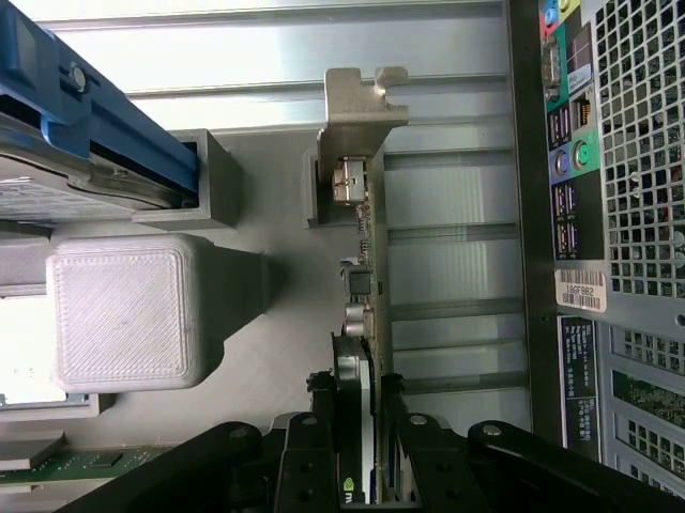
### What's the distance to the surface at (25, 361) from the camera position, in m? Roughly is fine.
0.20 meters.

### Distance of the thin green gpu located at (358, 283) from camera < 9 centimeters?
No.

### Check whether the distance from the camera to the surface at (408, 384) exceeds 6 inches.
Yes.

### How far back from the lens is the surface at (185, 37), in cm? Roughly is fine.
22 centimeters.

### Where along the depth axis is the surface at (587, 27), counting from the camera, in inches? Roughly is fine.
7 inches.

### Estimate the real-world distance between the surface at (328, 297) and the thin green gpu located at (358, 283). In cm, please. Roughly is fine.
7 centimeters.

